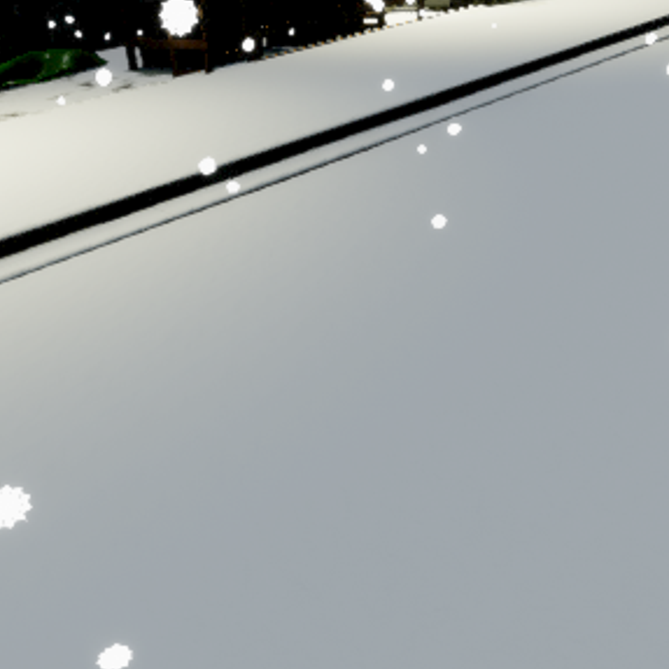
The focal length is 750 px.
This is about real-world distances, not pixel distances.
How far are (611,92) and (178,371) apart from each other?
852cm

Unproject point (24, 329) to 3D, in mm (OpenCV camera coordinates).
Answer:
(-2340, -33, 5294)

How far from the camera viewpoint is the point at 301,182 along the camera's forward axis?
321 inches

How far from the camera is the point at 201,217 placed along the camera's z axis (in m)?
7.32

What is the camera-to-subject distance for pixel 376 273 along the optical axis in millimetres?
5943

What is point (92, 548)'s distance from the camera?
334cm

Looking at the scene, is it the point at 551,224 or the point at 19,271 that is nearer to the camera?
the point at 19,271

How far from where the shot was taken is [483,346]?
16.2 ft

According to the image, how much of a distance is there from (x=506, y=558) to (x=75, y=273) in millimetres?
4348

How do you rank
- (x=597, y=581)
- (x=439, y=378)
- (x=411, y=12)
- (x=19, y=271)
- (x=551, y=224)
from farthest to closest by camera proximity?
(x=411, y=12) → (x=551, y=224) → (x=19, y=271) → (x=439, y=378) → (x=597, y=581)

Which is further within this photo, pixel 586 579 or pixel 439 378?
pixel 439 378

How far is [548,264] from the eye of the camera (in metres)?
5.98

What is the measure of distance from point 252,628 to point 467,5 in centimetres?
1947

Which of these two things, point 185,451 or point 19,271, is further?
point 19,271

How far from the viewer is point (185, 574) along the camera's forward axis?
323 centimetres

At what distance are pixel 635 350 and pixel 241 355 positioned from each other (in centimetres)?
236

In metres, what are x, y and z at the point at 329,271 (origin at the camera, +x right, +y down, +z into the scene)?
(-0.08, -0.50, 6.02)

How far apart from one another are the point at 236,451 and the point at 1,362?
6.66ft

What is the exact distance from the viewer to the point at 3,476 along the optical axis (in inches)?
149

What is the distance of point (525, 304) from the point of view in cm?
541

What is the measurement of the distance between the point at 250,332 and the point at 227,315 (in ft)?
1.07

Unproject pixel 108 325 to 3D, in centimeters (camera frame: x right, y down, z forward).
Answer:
(-169, -7, 532)

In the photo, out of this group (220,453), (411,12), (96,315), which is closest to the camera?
(220,453)
